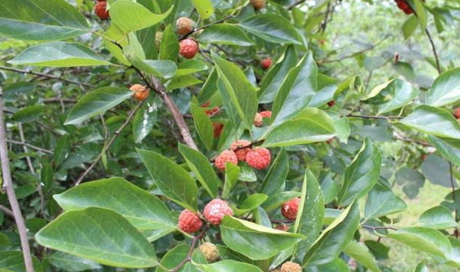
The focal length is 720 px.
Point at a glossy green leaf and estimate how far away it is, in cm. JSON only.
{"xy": [121, 203], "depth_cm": 56.2}
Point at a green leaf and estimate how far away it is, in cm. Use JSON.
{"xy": [99, 239], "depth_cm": 50.9}
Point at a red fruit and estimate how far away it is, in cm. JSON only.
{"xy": [216, 211], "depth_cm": 57.8}
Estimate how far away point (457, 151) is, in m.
0.770
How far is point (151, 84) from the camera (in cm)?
73.6
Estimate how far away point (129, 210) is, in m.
0.567
